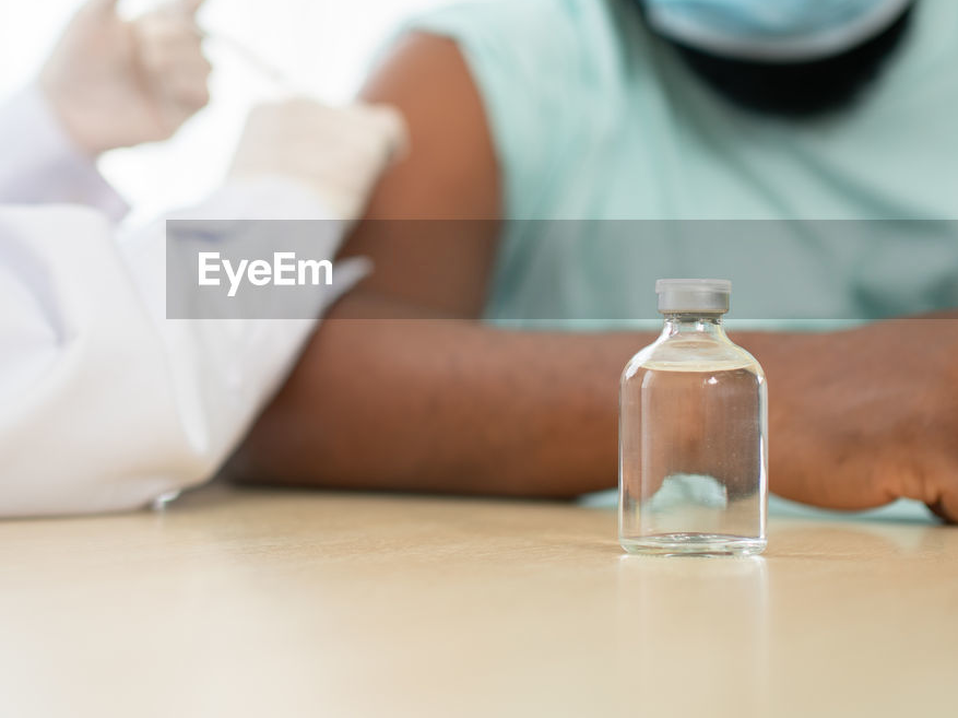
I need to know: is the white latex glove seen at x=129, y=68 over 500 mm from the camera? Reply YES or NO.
YES
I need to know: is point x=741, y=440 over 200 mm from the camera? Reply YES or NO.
YES
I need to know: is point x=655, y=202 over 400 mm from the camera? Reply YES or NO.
YES
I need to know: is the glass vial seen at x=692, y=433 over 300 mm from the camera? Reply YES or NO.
YES
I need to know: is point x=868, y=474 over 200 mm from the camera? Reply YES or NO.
YES
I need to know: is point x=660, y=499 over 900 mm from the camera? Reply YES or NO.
NO
